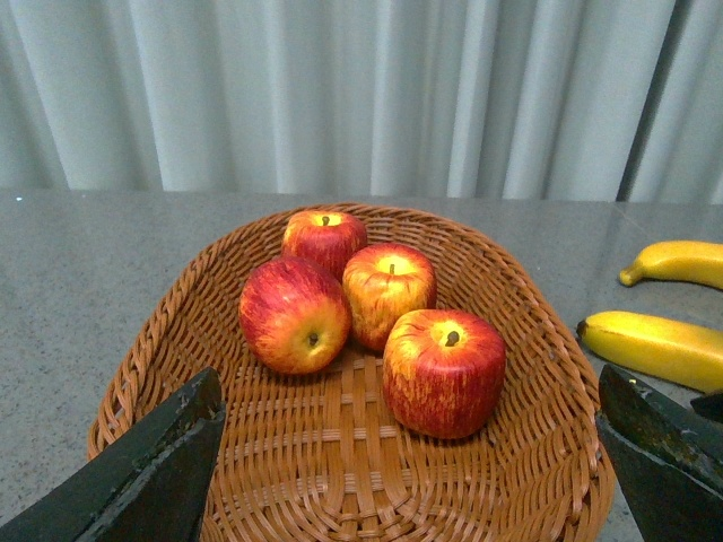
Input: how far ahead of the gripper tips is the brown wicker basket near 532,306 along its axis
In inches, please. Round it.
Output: 6 inches
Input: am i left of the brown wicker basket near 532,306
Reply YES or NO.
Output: YES
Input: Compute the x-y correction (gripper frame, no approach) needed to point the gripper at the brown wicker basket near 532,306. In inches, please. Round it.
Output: right by 4 inches; down by 3 inches
